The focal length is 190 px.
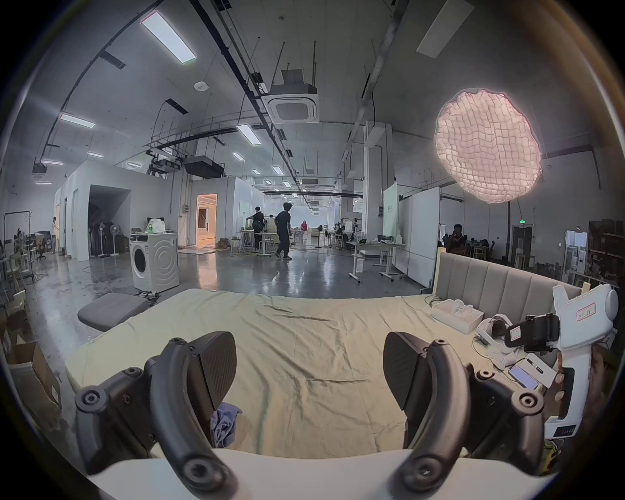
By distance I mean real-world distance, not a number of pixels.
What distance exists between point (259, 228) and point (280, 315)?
5.890 meters

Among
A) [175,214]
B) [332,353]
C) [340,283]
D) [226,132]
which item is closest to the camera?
[332,353]

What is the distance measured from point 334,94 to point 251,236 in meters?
5.583

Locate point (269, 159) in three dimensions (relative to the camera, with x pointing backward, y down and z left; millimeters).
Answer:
(-7147, -3874, 1832)

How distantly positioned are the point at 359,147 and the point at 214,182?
613.8 centimetres

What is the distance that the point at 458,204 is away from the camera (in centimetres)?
645.6

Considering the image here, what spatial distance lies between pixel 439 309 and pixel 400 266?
353.2 centimetres

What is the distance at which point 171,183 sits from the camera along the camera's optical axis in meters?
5.852

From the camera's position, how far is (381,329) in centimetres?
82.5

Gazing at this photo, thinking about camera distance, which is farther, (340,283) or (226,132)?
(226,132)

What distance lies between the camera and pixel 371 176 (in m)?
6.032

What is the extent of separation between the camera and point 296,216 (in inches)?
297.51

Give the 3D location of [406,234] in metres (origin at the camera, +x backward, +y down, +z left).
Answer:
(-3.879, -0.374, -2.131)

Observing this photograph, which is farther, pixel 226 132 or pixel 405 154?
pixel 405 154

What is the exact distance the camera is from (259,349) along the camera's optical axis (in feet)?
2.097

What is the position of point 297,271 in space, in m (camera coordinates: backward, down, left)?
(-4.147, 0.461, 0.339)

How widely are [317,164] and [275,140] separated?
3.057 m

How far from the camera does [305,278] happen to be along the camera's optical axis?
361.4 centimetres

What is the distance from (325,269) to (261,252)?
104.23 inches

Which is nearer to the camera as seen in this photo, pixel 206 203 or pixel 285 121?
pixel 285 121

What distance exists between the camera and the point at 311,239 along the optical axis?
7.410 meters

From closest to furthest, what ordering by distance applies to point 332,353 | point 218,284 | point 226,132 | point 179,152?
point 332,353 < point 218,284 < point 226,132 < point 179,152

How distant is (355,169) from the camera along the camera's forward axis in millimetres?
7069
